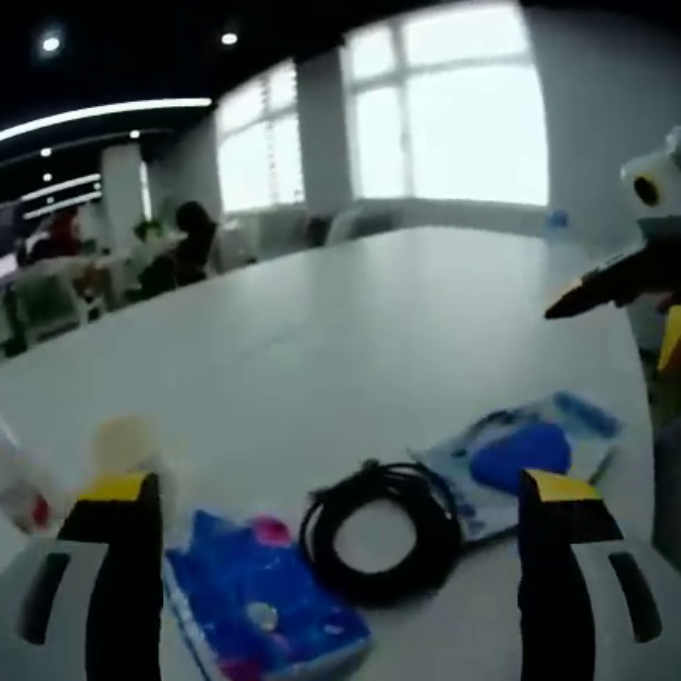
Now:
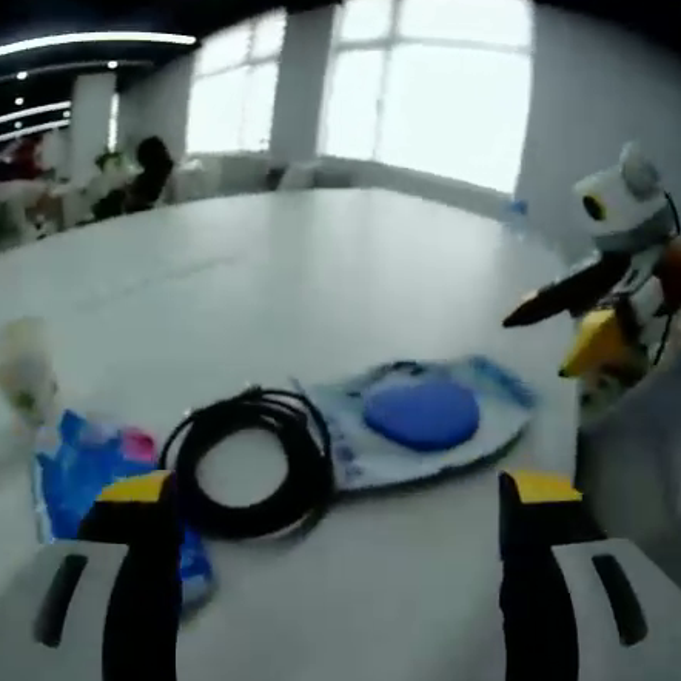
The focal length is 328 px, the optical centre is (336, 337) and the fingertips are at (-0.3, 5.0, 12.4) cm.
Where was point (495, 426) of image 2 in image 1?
[583, 459]
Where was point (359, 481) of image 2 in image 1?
[482, 532]
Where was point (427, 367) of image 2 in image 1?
[517, 413]
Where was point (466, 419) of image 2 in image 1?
[559, 458]
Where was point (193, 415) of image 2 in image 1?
[320, 496]
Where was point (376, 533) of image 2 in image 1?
[499, 575]
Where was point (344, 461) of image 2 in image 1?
[467, 517]
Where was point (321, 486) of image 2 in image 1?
[451, 543]
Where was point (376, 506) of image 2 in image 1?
[498, 552]
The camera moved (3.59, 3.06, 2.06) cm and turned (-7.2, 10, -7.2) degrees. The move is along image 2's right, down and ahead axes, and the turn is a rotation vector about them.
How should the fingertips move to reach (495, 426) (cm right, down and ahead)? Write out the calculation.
In image 1: (583, 459)
Lens distortion: too large to triangulate
Depth ≈ 24.7 cm
Right of the camera ≈ 13.4 cm
Down from the camera ≈ 7.5 cm
From the fingertips = (right, down, depth) − fingertips = (13.4, 7.5, 24.7) − (-0.3, 5.0, 12.4) = (13.7, 2.5, 12.3) cm
Between the fingers? no
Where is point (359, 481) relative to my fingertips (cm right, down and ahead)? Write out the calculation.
In image 1: (482, 532)
Lens distortion: too large to triangulate
Depth ≈ 18.8 cm
Right of the camera ≈ 1.4 cm
Down from the camera ≈ 8.8 cm
From the fingertips = (right, down, depth) − fingertips = (1.4, 8.8, 18.8) − (-0.3, 5.0, 12.4) = (1.7, 3.8, 6.4) cm
Between the fingers? no
